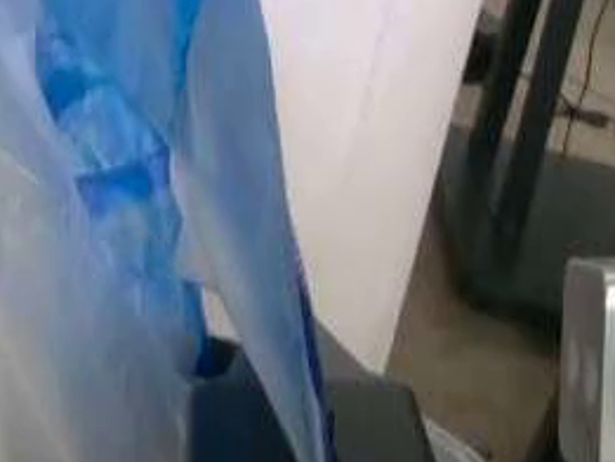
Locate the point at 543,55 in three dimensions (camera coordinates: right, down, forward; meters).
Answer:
(0.329, -0.181, 1.161)

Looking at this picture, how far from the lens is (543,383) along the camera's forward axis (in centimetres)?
106.4

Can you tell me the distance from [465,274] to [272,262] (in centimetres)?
104.7

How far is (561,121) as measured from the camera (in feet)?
5.87

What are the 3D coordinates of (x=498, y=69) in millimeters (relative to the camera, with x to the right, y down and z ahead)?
(304, -190, 1317)

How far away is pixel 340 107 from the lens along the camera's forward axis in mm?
544

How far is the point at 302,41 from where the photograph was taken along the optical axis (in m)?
0.49

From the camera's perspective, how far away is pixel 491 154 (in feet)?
4.36

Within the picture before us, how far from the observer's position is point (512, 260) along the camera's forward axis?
1159 mm

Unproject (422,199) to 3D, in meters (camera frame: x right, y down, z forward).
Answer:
(0.096, -0.018, 0.673)

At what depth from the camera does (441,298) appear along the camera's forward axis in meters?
1.16

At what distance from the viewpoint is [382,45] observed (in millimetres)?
554

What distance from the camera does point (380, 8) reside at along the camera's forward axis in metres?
0.54

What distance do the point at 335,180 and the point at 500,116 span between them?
80.8 cm
